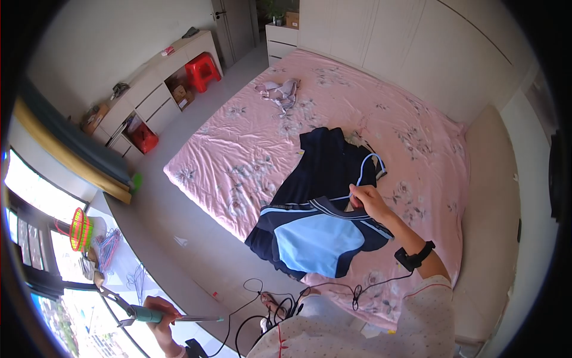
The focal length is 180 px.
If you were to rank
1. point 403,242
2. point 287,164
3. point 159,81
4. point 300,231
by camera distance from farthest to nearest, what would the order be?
point 159,81 > point 287,164 > point 300,231 > point 403,242

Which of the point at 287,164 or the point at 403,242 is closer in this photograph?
the point at 403,242

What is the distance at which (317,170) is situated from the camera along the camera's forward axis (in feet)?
3.370

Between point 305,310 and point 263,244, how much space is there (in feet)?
1.341

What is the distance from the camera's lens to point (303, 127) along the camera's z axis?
119.3cm

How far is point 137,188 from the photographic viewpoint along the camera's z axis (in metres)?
1.424

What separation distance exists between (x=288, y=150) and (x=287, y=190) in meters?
0.253

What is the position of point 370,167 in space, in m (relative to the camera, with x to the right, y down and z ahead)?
(0.522, -0.056, 1.025)

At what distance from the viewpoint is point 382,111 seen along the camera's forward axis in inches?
50.14

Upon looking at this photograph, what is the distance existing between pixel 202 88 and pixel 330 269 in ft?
7.835

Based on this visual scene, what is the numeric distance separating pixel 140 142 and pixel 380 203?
2.219m

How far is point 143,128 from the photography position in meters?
1.568

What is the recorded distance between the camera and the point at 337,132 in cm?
113.5

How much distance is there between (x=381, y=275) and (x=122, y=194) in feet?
6.932

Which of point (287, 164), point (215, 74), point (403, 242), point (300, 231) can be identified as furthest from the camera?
point (215, 74)

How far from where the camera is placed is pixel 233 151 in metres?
1.128

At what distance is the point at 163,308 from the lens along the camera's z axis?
22.2cm

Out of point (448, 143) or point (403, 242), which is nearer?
point (403, 242)

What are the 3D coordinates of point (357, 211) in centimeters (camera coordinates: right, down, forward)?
(16.4, 7.9, 38.7)

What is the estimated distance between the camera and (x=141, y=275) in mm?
802

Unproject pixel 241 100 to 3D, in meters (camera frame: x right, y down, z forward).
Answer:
(-0.335, -0.582, 1.303)

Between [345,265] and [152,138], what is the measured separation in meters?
2.173
